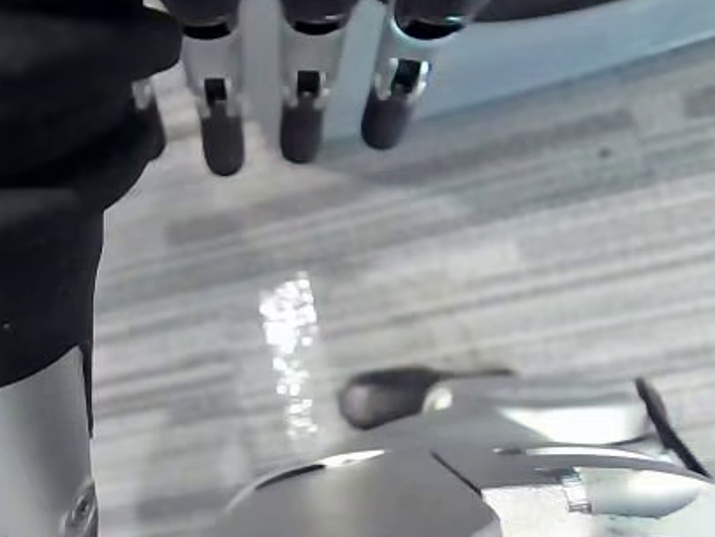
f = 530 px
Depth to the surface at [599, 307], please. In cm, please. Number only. 56.2
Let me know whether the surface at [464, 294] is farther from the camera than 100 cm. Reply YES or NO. NO
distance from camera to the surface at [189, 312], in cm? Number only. 58.0
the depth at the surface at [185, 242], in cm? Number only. 58.5
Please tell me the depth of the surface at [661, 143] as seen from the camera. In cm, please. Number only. 57.5
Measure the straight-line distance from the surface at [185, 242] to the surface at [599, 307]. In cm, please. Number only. 43.5
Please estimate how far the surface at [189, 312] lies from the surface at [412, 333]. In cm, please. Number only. 24.5
